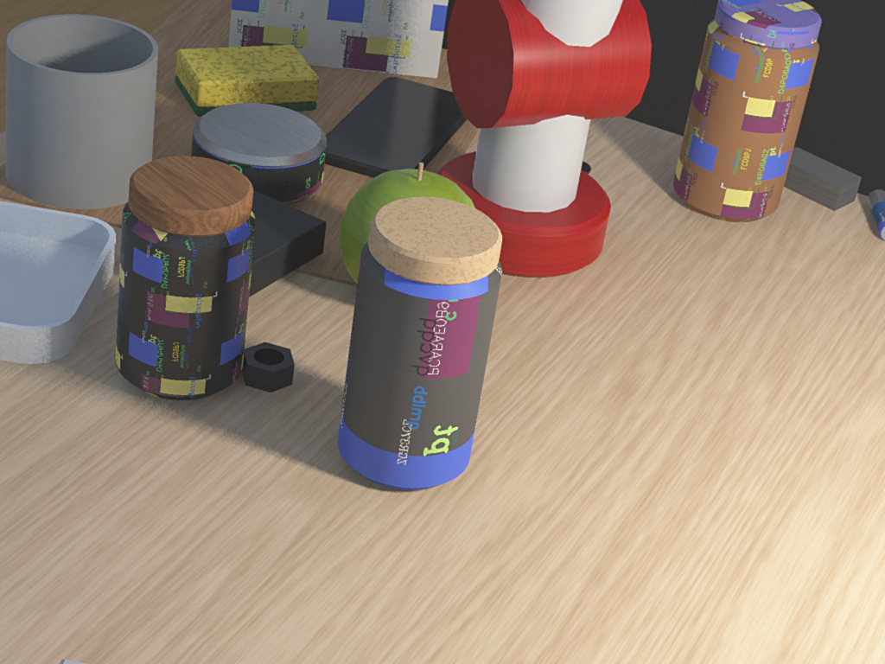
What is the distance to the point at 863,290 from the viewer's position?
1.164 meters

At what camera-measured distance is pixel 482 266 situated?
0.858 metres

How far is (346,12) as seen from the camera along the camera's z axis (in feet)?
4.323

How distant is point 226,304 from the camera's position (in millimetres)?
933

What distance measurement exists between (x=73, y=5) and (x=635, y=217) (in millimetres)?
2536

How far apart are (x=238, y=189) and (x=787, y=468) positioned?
1.075 ft

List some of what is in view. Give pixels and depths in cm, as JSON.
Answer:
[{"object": "phone", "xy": [394, 128], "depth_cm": 124.9}, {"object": "can", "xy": [265, 148], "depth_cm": 113.8}]

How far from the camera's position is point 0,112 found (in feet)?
10.191

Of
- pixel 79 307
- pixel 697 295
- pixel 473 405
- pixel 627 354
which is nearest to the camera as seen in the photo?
pixel 473 405

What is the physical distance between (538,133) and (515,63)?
61 millimetres

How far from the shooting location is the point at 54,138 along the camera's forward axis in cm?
108.8

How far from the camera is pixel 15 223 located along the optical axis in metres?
1.072

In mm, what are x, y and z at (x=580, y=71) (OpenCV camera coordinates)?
(80, -152, 1063)

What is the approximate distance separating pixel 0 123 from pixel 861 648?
2.455 meters

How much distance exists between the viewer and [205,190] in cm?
91.7

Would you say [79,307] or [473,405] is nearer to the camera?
[473,405]

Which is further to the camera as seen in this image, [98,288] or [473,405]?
[98,288]

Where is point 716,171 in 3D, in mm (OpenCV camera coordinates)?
(179, -105, 1199)
